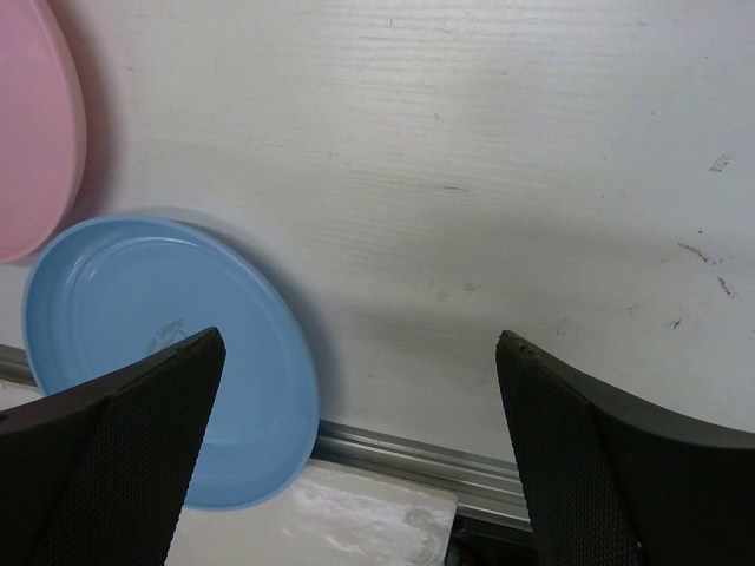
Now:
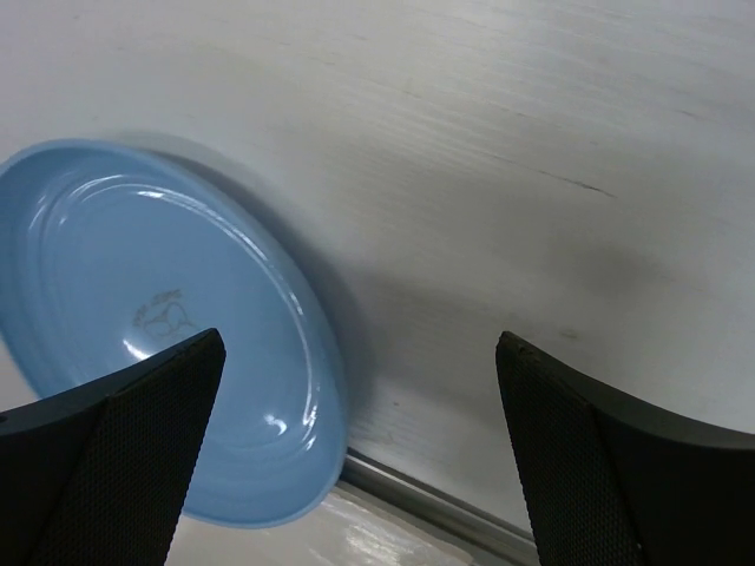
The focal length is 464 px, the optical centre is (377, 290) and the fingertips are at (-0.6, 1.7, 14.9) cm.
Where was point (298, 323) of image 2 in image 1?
[280, 336]
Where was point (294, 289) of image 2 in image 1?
[275, 306]
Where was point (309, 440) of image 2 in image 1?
[290, 429]
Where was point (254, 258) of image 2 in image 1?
[245, 288]
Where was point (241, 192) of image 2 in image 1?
[235, 242]
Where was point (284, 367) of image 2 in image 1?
[270, 375]
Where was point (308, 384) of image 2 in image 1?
[288, 386]
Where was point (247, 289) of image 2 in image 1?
[240, 315]
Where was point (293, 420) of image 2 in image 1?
[277, 416]
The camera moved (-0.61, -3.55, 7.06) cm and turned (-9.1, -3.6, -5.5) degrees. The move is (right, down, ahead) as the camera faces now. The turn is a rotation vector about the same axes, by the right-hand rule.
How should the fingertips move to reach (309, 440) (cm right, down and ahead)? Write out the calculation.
Match in image 1: (290, 429)
Lens distortion: small
Without the rotation = (290, 429) rotated by (9.1, 3.6, 5.5) degrees = (313, 344)
Parallax in y = 344 − 440 = -96 px
Pixels from centre = 344 − 290 = 54 px
Depth = (focal length × move down − pixels from centre × move ahead) / parallax = (464 × (-3.55) − 54 × 7.06) / (-96) = (-1647.2 − 381.24) / (-96) = -2028.44 / (-96) = 21.1 cm
Right of the camera = (x − centre x) × depth / focal length = (309 − 377) × 21.1 / 464 = -3.1 cm
Down from the camera = (y − centre y) × depth / focal length = (440 − 290) × 21.1 / 464 = 6.8 cm
From the fingertips = (right, down, depth) − fingertips = (-3.1, 6.8, 21.1) − (-0.6, 1.7, 14.9) = (-2.5, 5.1, 6.2) cm
Between the fingers? no
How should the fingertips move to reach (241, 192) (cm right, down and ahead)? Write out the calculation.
Match in image 1: (235, 242)
Lens distortion: small
Without the rotation = (235, 242) rotated by (9.1, 3.6, 5.5) degrees = (271, 155)
Parallax in y = 155 − 192 = -37 px
Pixels from centre = 155 − 290 = -135 px
Depth = (focal length × move down − pixels from centre × move ahead) / parallax = (464 × (-3.55) − (-135) × 7.06) / (-37) = (-1647.2 − (-953.1)) / (-37) = -694.1 / (-37) = 18.8 cm
Right of the camera = (x − centre x) × depth / focal length = (241 − 377) × 18.8 / 464 = -5.5 cm
Down from the camera = (y − centre y) × depth / focal length = (192 − 290) × 18.8 / 464 = -4.0 cm
From the fingertips = (right, down, depth) − fingertips = (-5.5, -4.0, 18.8) − (-0.6, 1.7, 14.9) = (-4.9, -5.7, 3.9) cm
Between the fingers? no
